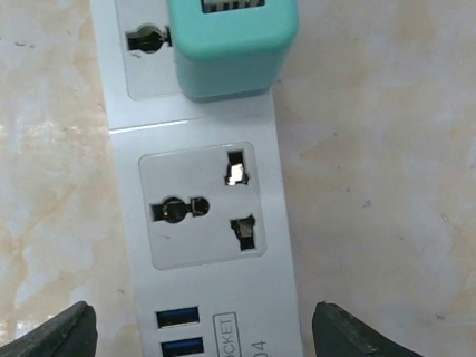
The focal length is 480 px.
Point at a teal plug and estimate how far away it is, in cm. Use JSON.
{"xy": [234, 10], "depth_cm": 9.3}
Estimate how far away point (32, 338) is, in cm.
11.0
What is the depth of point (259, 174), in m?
0.141
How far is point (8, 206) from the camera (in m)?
0.169
